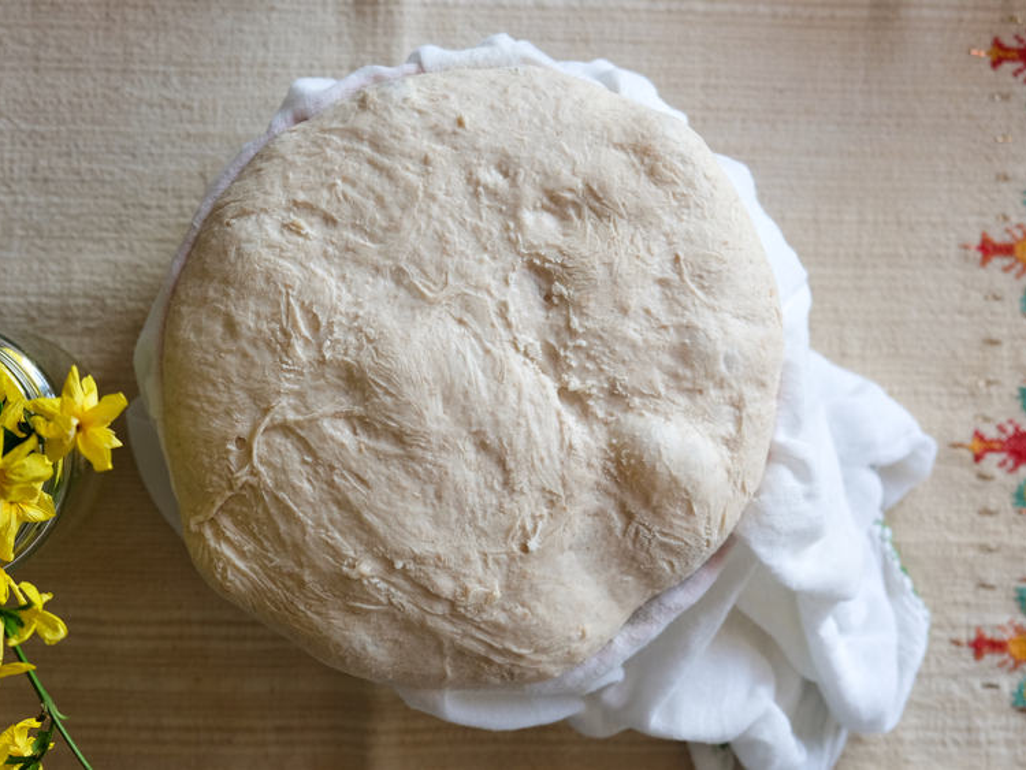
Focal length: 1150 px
> Set the gripper width for the round bread dough: how wide is it in inches? Reply in plain English.
The width across the round bread dough works out to 8.3 inches.
